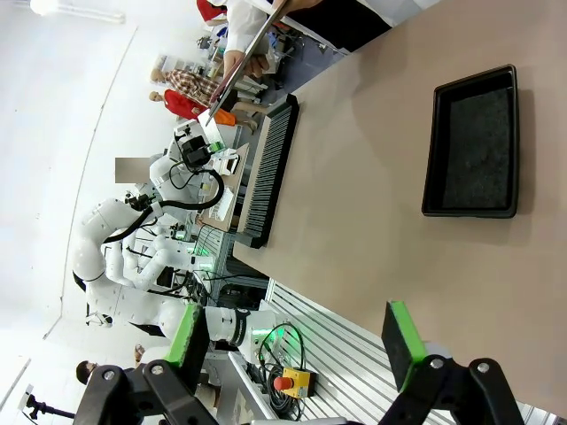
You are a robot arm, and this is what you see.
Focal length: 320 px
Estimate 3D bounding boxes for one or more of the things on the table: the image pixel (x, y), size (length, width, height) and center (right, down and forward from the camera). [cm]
- black plastic tray: [472, 171], [19.0, 12.9, 2.7], [24.1, -8.5, 33.9] cm

